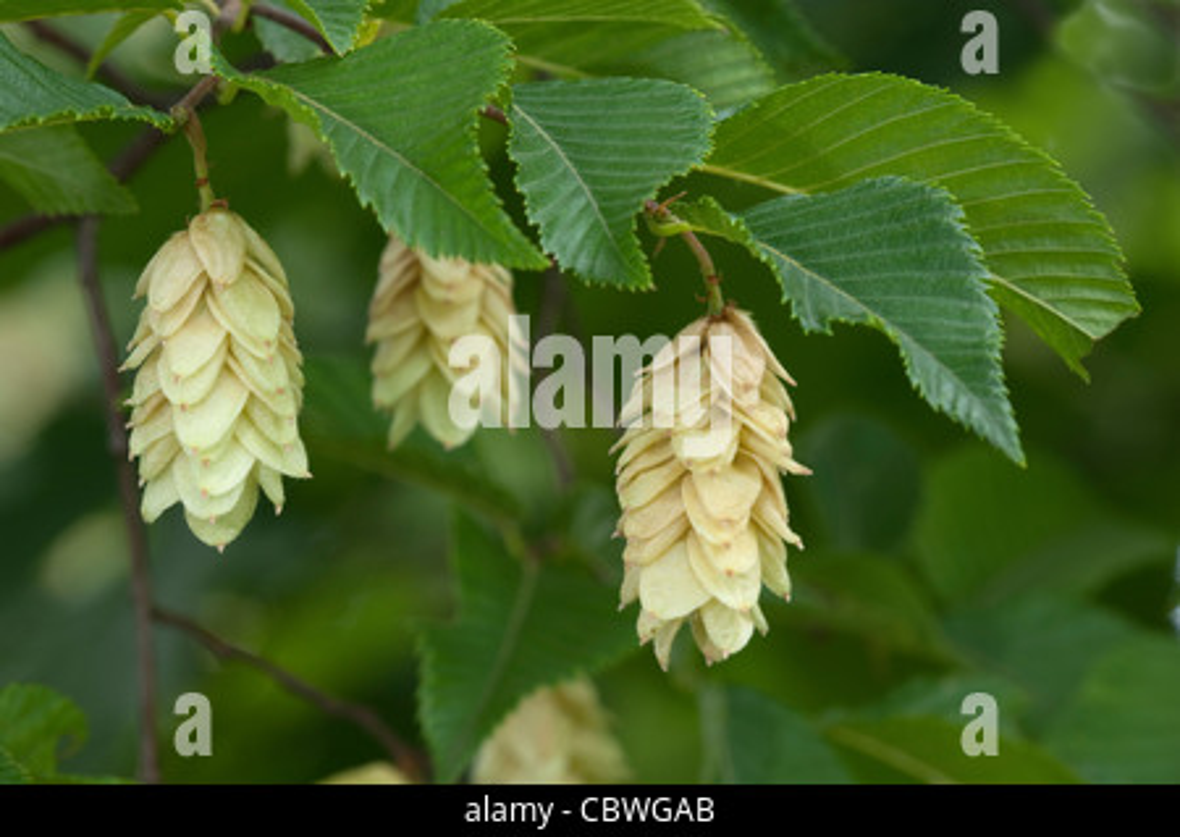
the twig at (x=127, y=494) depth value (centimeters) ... 37.4
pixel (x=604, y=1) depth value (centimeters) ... 30.4
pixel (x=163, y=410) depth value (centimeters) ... 28.6
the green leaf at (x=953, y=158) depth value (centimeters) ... 29.2
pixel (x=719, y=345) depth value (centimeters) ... 28.0
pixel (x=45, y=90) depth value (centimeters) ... 26.9
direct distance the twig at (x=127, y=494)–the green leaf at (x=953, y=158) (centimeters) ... 14.7
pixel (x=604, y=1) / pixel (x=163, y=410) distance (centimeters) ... 7.4
